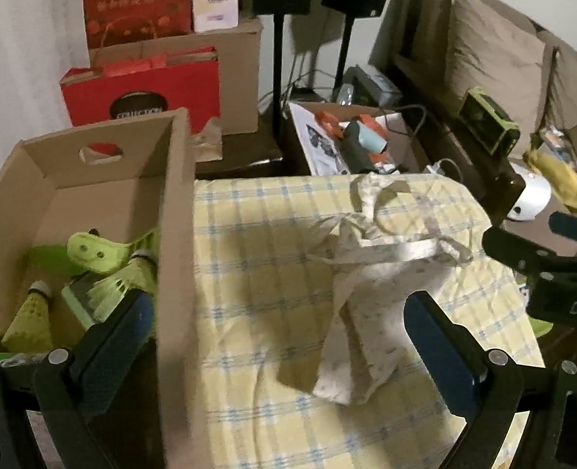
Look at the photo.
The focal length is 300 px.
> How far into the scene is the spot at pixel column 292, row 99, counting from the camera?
35.1in
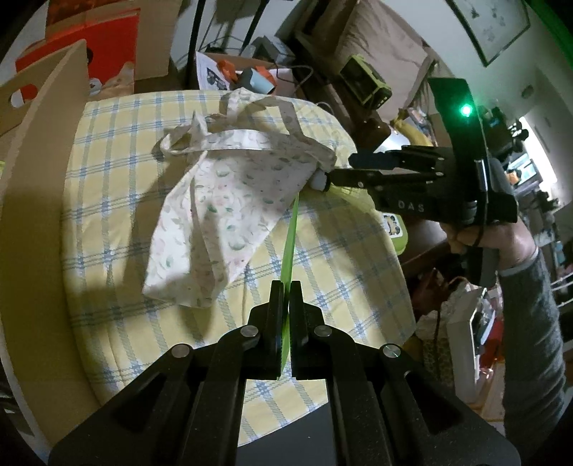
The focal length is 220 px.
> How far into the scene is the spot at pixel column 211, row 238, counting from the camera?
6.8in
